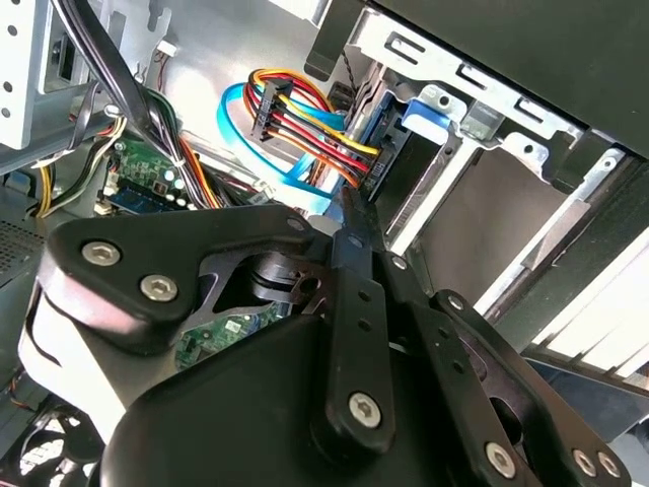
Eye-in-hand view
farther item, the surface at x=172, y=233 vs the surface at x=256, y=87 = surface at x=256, y=87
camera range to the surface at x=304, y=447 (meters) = 0.061
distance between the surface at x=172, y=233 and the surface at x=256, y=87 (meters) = 0.094
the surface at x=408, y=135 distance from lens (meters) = 0.151
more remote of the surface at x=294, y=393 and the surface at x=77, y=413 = surface at x=77, y=413
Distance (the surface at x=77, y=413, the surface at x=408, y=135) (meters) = 0.373
